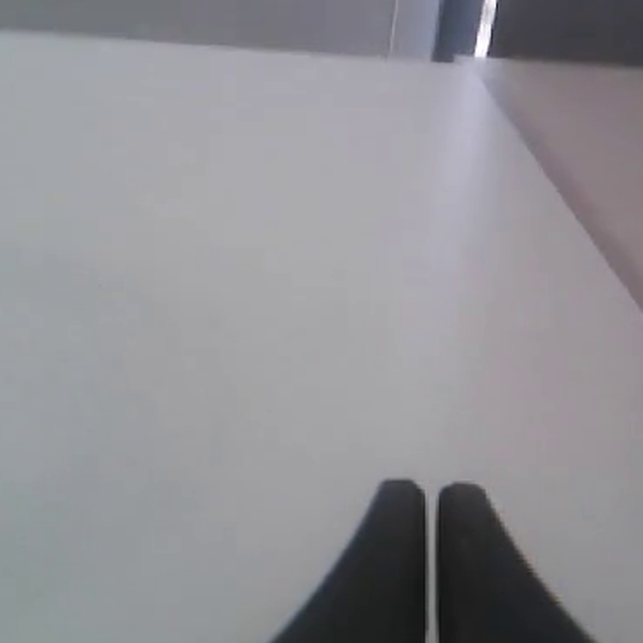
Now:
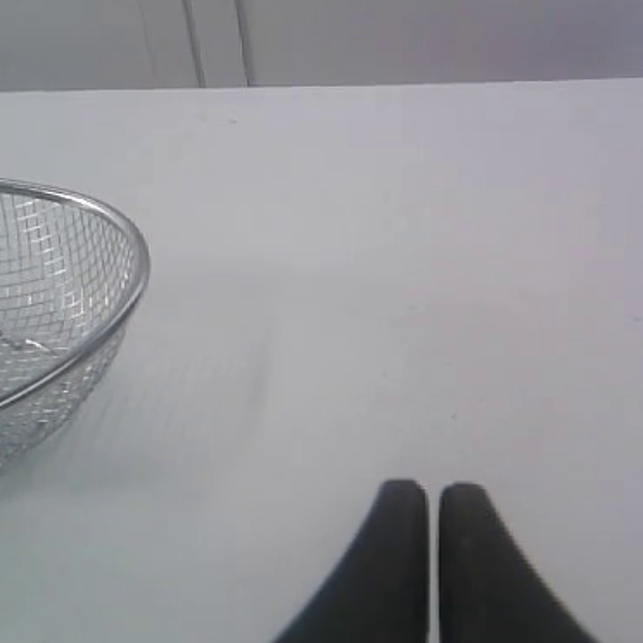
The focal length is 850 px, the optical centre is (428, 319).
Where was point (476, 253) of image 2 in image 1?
[191, 221]
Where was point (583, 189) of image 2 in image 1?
[306, 160]
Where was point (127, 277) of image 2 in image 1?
out of view
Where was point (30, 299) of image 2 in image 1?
out of view
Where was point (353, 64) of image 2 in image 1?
[72, 12]
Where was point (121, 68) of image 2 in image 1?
out of view
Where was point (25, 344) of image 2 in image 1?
out of view
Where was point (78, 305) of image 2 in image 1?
out of view
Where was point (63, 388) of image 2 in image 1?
out of view
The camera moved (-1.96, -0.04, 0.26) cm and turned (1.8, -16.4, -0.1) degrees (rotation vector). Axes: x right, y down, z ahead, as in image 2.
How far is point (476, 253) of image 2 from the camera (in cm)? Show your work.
In image 1: (191, 221)
Lens distortion: small
With the camera's turn undone = (191, 221) rotated by (-1.8, 16.4, 0.1) degrees = (441, 251)
Shift in x = 441 - 476 = -35 px
Pixels from centre = 441 - 428 = 13 px
Depth = (focal length * move right - pixels from centre * move ahead) / shift = (850 * (-1.96) - 13 * 0.26) / (-35) = (-1666 - 3.38) / (-35) = -1669.38 / (-35) = 47.7 cm
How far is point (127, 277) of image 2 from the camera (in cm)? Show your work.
In image 1: out of view, so can't triangulate
Depth by eye ≈ 36.7 cm
